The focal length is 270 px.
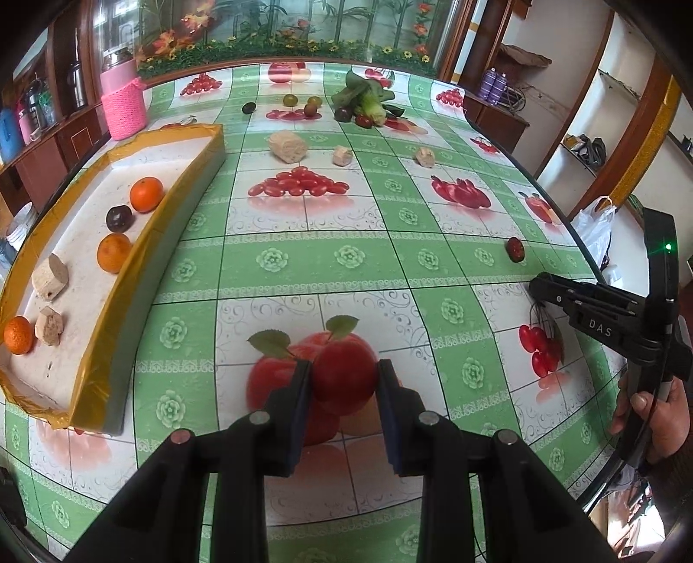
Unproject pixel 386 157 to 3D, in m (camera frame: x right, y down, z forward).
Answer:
(0.055, -0.176, 0.296)

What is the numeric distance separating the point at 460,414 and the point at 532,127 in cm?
182.3

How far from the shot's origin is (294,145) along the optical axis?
0.784 feet

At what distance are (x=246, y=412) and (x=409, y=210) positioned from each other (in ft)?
0.725

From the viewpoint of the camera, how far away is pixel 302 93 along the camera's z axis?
409 millimetres

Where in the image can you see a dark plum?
(118, 217)

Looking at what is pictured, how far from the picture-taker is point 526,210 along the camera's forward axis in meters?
0.309

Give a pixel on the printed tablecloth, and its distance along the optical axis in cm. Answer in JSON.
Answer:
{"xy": [277, 259], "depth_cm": 18.8}

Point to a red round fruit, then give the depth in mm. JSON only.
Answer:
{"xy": [344, 371], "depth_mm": 102}

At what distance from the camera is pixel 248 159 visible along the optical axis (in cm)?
25.3

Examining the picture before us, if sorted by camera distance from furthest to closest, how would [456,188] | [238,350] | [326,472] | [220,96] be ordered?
[220,96], [456,188], [238,350], [326,472]

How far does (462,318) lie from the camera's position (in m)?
0.184

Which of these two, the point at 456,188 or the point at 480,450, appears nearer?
the point at 480,450

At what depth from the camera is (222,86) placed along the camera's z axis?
1.241 feet

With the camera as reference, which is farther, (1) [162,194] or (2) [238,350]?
(1) [162,194]

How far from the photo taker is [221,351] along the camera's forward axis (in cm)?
14.4

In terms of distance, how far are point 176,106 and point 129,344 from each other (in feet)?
1.698

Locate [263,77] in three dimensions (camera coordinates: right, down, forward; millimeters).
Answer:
(-162, -456, 390)

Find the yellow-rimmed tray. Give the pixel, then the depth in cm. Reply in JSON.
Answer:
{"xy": [129, 277], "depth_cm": 11.3}

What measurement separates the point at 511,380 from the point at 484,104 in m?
1.487

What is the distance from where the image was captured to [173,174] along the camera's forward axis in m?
0.225
